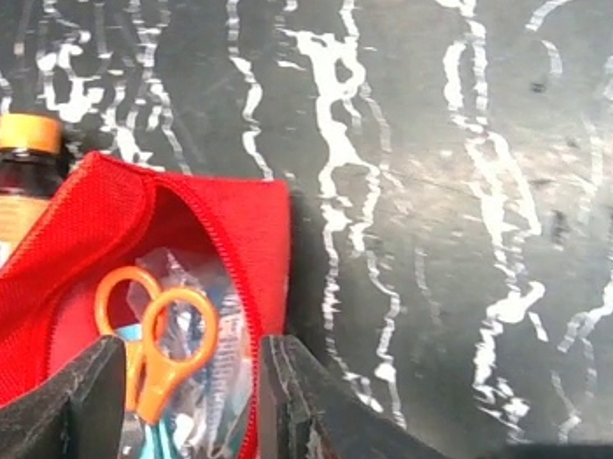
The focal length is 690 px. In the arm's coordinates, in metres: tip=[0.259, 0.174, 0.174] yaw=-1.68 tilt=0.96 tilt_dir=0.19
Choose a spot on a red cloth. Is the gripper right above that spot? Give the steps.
Red cloth: at (118, 211)
Going straight down, the gripper lands at: (342, 317)
Offset right in the picture ~ -0.034 m
Offset up in the picture ~ 0.035 m
Picture right, in the arm's axes = (cos(yaw), sin(yaw)) = (cos(-1.68), sin(-1.68)) = (-0.109, -0.994)
Picture up, in the arm's axes = (-sin(yaw), cos(yaw)) = (0.994, -0.109)
Move = offset right * picture right + offset up * picture up = -0.034 * (-0.109, -0.994) + 0.035 * (0.994, -0.109) = (0.038, 0.030) m
New position = tip + move = (0.259, 0.174) + (0.038, 0.030) = (0.297, 0.204) m
Distance to move = sqrt(0.038**2 + 0.030**2) = 0.048 m
Lined up (within 0.02 m)? 0.048 >= 0.02, so no
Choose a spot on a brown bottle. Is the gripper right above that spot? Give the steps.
Brown bottle: at (13, 195)
Going straight down, the gripper lands at: (342, 317)
Offset right in the picture ~ -0.140 m
Offset up in the picture ~ 0.054 m
Picture right, in the arm's axes = (cos(yaw), sin(yaw)) = (cos(-1.68), sin(-1.68)) = (-0.109, -0.994)
Picture up, in the arm's axes = (-sin(yaw), cos(yaw)) = (0.994, -0.109)
Move = offset right * picture right + offset up * picture up = -0.140 * (-0.109, -0.994) + 0.054 * (0.994, -0.109) = (0.069, 0.133) m
New position = tip + move = (0.259, 0.174) + (0.069, 0.133) = (0.328, 0.307) m
Distance to move = sqrt(0.069**2 + 0.133**2) = 0.150 m
Lined up (within 0.02 m)? 0.150 >= 0.02, so no
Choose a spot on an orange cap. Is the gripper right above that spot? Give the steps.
Orange cap: at (21, 132)
Going straight down, the gripper lands at: (342, 317)
Offset right in the picture ~ -0.141 m
Offset up in the picture ~ 0.084 m
Picture right, in the arm's axes = (cos(yaw), sin(yaw)) = (cos(-1.68), sin(-1.68)) = (-0.109, -0.994)
Picture up, in the arm's axes = (-sin(yaw), cos(yaw)) = (0.994, -0.109)
Move = offset right * picture right + offset up * picture up = -0.141 * (-0.109, -0.994) + 0.084 * (0.994, -0.109) = (0.099, 0.131) m
New position = tip + move = (0.259, 0.174) + (0.099, 0.131) = (0.358, 0.305) m
Distance to move = sqrt(0.099**2 + 0.131**2) = 0.164 m
Lined up (within 0.02 m)? 0.164 >= 0.02, so no
